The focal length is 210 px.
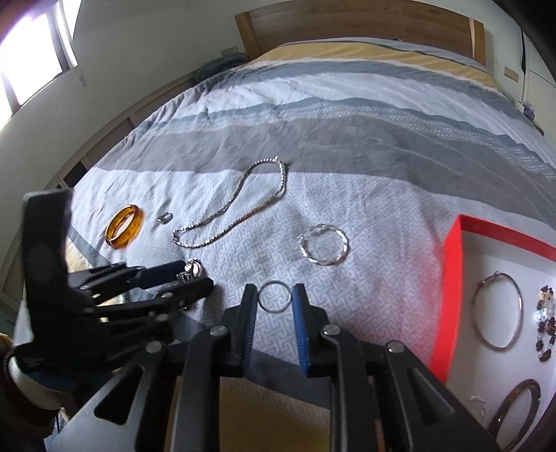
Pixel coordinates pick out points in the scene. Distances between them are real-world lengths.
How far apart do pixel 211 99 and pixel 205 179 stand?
1.711 feet

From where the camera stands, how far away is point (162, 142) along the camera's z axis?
1.433ft

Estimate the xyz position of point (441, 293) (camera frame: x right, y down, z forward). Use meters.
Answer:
(0.125, 0.045, 0.119)

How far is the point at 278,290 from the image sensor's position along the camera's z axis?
154 mm

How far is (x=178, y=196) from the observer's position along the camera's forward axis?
0.268 metres

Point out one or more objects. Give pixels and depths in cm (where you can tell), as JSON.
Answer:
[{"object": "thin silver ring", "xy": [274, 301]}, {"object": "bed", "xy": [365, 146], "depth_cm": 23.2}]

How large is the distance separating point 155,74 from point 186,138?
52.55 inches

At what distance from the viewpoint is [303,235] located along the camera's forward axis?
179 mm

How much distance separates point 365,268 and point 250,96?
55.1 cm

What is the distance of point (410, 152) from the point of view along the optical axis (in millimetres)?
210

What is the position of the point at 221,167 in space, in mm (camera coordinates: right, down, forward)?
(-76, -95, 286)

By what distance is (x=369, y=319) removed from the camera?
124mm

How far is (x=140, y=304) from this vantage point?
4.55 inches

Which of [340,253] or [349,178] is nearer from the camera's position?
[340,253]

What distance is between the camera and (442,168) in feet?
0.613

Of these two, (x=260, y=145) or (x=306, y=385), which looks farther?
(x=260, y=145)

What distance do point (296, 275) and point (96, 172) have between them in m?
0.663

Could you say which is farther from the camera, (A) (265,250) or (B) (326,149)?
(B) (326,149)
